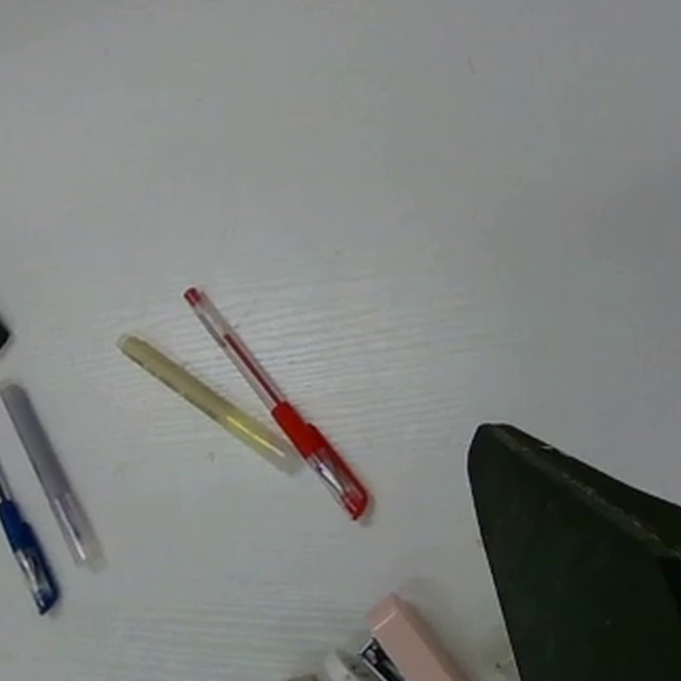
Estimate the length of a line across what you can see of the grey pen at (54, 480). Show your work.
Actual span ≈ 11.5 cm
Edge pixels: (10, 382), (93, 566)
Apparent span = √((93 - 10)² + (566 - 382)²) = 202 px
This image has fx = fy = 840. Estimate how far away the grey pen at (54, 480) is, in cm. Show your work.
Depth = focal length · actual span / apparent span = 840 · 11.5 / 202 = 47.8 cm
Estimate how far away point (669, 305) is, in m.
0.342
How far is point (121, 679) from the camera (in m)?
0.402
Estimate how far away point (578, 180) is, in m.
0.372
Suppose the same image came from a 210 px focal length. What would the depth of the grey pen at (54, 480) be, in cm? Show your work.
Depth = focal length · actual span / apparent span = 210 · 11.5 / 202 = 12.0 cm
